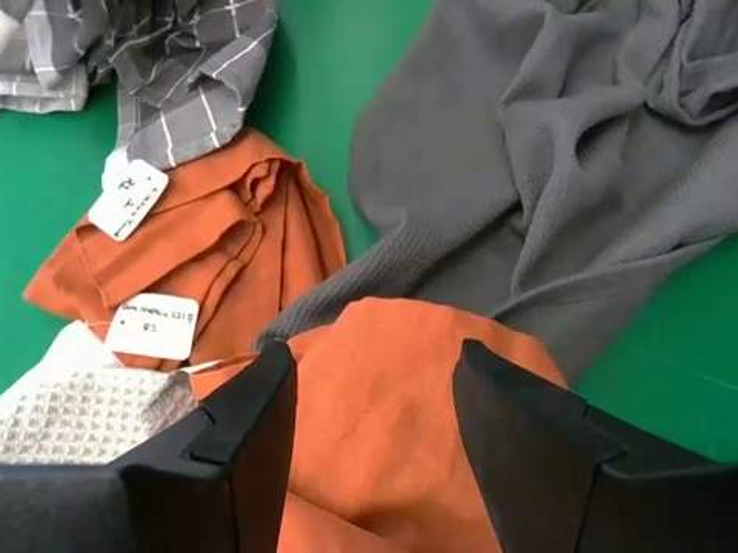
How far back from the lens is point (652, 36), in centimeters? 32.0 centimeters.
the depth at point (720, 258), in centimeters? I'd estimate 29.5 centimeters.
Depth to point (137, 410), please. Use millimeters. 252 millimeters or so.
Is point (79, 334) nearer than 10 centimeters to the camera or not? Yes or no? no
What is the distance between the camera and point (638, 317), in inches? Approximately 11.2 inches.
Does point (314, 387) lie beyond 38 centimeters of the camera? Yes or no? no
